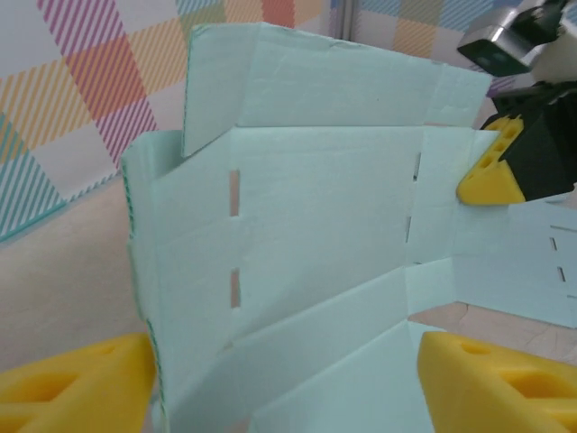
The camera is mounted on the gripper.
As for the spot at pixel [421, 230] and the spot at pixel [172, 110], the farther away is the spot at pixel [172, 110].
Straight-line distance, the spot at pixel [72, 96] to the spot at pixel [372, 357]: 46.8 cm.
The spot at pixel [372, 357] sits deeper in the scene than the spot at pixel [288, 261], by 7.4 cm.
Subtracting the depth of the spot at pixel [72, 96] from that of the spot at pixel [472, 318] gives -9.4 cm.
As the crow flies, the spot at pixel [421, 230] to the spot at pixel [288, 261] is 12.8 cm.
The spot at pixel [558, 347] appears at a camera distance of 33.5 cm.
